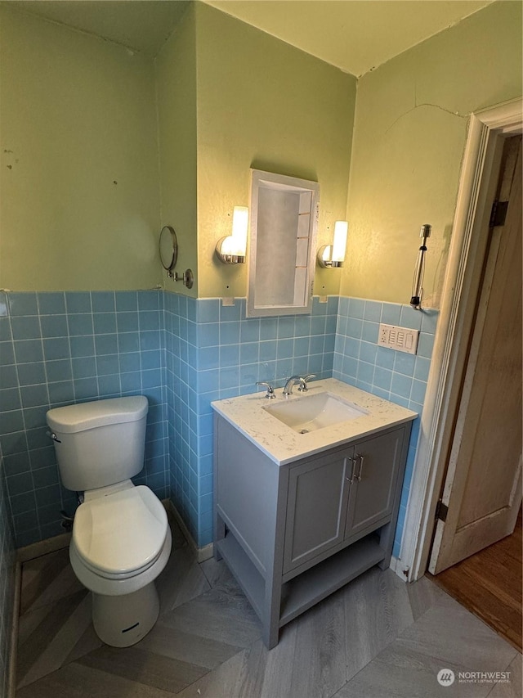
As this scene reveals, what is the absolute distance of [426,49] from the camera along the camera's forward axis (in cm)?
132

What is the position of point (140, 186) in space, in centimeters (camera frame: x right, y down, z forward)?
(-61, -81, 162)

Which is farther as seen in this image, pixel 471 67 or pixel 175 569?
pixel 175 569

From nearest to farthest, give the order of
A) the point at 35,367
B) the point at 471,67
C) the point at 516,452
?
the point at 471,67, the point at 35,367, the point at 516,452

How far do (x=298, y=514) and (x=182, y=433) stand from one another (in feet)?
2.52

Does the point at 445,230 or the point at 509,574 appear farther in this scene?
the point at 509,574

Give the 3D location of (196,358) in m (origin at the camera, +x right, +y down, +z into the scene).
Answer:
(-0.30, 0.04, 1.47)

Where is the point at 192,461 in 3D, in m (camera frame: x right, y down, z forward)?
(-0.35, 0.57, 1.65)

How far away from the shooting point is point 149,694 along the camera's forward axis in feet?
3.84

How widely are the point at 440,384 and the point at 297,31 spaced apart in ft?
5.19

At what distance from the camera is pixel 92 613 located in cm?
140

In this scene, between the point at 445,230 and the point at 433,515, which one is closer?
the point at 445,230

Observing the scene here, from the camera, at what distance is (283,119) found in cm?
146

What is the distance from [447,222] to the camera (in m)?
1.33

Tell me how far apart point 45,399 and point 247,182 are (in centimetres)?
139

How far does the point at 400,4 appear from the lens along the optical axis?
1.17m

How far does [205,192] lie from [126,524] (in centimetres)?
142

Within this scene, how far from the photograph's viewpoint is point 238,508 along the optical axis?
56.9 inches

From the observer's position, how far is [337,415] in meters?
1.67

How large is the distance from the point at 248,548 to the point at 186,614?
1.40 ft

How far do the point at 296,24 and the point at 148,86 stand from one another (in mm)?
732

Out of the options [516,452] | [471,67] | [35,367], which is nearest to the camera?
[471,67]

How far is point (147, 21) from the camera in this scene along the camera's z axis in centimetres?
132
